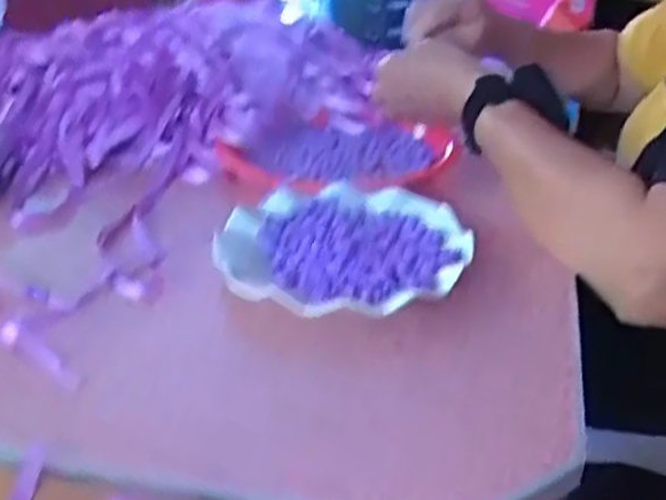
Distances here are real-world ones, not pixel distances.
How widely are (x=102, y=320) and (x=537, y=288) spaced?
298 millimetres

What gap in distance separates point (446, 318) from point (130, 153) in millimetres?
404

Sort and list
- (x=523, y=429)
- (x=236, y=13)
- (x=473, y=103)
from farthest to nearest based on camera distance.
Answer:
(x=236, y=13) > (x=473, y=103) > (x=523, y=429)

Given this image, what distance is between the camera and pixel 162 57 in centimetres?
82.0

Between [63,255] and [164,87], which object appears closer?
[63,255]

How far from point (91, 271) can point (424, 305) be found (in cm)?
27.6

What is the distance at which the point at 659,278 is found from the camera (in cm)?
54.7

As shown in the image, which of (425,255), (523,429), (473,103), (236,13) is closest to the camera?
(523,429)

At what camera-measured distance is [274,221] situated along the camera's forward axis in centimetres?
62.6

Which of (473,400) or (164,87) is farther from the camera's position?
(164,87)

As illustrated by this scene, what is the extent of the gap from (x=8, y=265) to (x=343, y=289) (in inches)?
10.17

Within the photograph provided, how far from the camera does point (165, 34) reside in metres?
0.926

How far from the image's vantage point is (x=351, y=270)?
549 mm

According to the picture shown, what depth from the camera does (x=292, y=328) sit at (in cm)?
50.1

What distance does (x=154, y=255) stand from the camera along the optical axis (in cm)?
61.5

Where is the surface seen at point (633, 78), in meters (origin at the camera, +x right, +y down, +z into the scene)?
(0.398, -0.227, 1.041)

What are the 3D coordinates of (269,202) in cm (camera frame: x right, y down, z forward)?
(-5.4, -4.1, 67.7)

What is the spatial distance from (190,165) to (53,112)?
0.519 feet

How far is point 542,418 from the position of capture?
47.7cm

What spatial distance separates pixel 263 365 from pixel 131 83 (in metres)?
0.410

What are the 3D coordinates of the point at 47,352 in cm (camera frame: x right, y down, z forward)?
(-17.7, 6.4, 49.1)

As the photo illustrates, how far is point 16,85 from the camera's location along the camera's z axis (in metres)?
0.873
